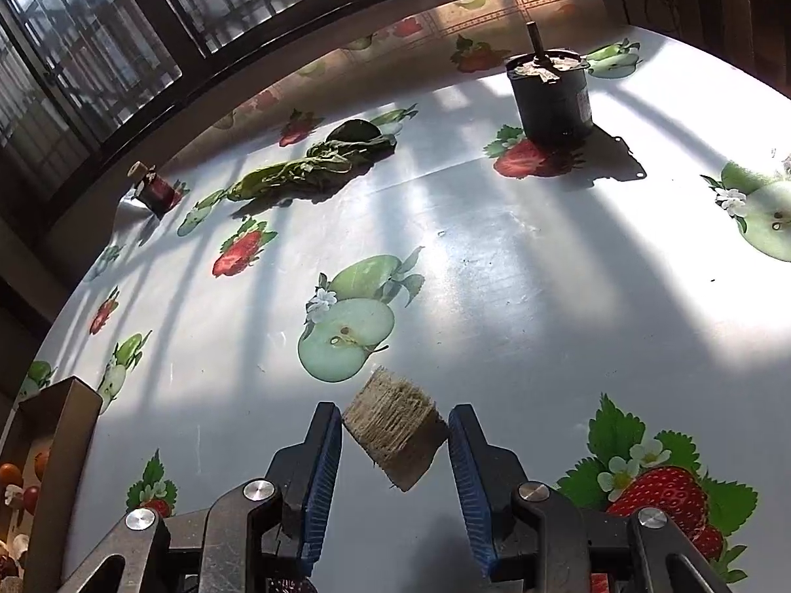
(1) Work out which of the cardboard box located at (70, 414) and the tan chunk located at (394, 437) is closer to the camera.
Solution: The tan chunk
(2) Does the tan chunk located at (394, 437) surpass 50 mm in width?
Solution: No
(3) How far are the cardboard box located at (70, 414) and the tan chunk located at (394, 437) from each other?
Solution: 321 mm
